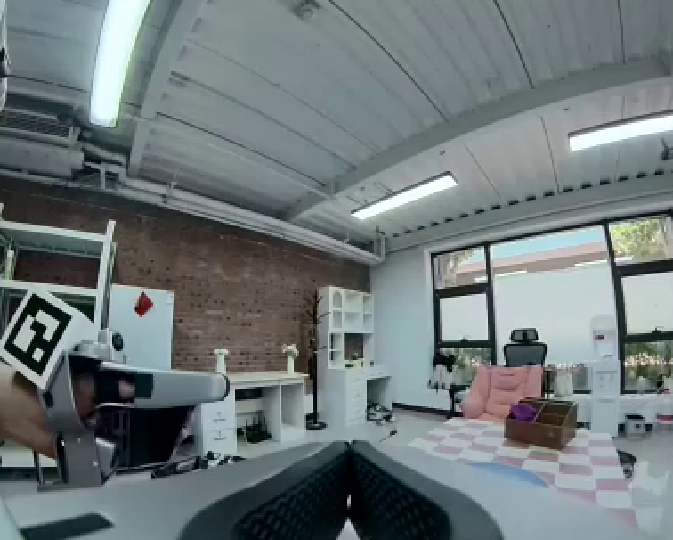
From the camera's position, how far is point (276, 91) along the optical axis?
6.240 ft

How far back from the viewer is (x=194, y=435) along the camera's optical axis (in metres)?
2.313

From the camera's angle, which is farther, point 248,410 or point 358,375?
point 358,375

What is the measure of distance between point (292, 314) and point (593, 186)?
14.059ft

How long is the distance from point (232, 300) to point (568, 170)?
4.152m

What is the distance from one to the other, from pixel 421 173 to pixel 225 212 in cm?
217.1

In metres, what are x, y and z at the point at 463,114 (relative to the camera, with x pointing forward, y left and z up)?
(1.961, -1.011, 1.302)

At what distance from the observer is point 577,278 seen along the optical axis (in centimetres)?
276.7

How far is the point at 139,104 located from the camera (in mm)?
1812

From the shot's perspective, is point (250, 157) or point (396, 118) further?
point (250, 157)

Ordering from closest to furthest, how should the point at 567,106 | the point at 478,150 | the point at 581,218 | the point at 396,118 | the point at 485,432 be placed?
the point at 485,432 → the point at 567,106 → the point at 396,118 → the point at 478,150 → the point at 581,218

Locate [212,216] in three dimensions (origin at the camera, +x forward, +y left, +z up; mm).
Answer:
(2844, 1351, 606)

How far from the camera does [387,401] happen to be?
12.463 ft

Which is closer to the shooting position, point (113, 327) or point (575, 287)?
point (113, 327)

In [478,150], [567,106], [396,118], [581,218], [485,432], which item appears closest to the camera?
[485,432]

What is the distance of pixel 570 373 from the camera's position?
252.5cm

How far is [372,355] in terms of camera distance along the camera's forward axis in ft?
14.019

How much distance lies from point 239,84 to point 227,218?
57.60 inches

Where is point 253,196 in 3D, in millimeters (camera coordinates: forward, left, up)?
(3355, 1045, 936)

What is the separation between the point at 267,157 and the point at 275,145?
0.683 ft

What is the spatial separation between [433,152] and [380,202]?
744mm

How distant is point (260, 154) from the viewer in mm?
2600

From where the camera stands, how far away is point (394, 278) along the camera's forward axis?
4565 mm
